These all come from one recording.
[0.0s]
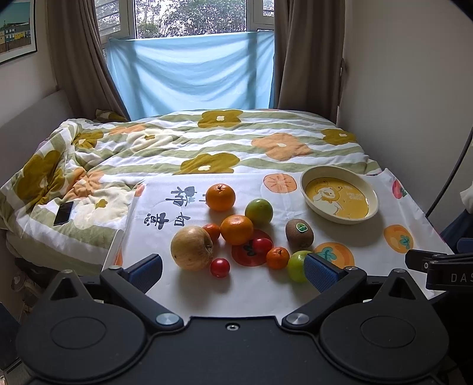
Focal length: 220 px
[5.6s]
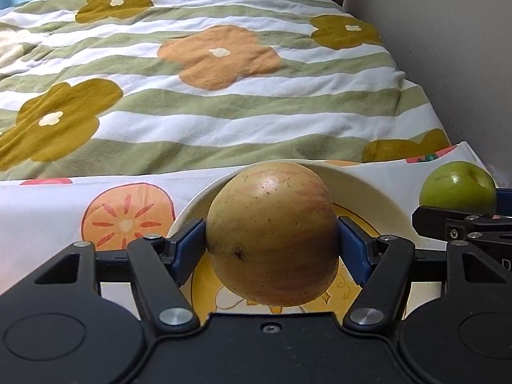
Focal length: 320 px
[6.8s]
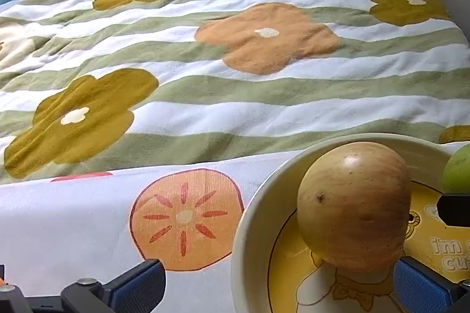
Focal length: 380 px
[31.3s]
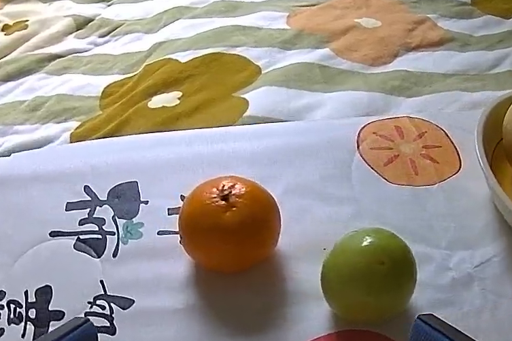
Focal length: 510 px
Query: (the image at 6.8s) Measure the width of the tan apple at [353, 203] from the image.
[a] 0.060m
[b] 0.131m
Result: a
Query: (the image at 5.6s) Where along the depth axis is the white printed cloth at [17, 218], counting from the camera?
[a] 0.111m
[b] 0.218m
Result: b
